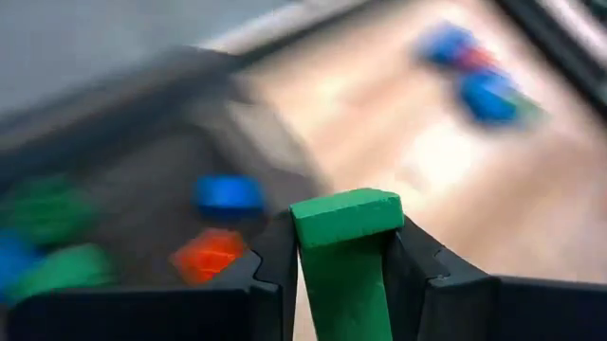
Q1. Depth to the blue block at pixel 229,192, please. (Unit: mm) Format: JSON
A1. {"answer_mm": 207}

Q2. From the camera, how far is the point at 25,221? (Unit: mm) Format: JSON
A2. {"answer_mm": 178}

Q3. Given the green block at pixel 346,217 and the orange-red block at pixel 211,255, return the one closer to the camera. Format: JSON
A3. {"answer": "green block"}

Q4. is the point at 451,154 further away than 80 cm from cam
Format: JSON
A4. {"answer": false}

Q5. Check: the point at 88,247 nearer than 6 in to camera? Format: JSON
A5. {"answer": false}

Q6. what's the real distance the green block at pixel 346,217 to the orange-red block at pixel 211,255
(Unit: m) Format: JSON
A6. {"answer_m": 0.13}

